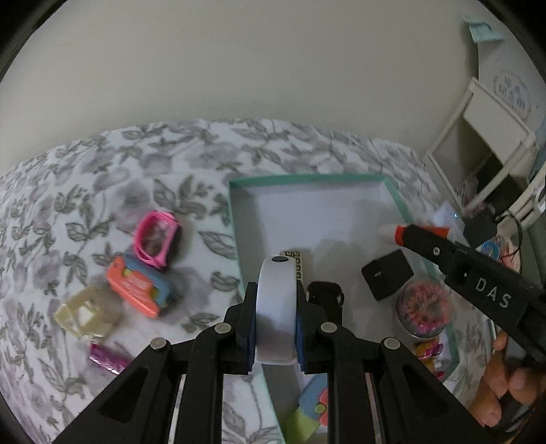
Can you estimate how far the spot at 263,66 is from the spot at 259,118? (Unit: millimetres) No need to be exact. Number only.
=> 102
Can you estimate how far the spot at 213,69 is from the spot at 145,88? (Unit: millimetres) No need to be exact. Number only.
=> 131
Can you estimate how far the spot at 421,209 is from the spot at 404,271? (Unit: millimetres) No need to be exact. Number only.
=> 176
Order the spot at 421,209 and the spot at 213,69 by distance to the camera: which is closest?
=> spot at 213,69
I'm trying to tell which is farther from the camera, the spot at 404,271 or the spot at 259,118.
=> spot at 259,118
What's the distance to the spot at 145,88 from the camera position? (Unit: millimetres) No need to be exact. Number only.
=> 258
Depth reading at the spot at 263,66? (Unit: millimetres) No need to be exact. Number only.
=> 271
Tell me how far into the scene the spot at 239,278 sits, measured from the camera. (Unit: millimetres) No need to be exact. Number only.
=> 203
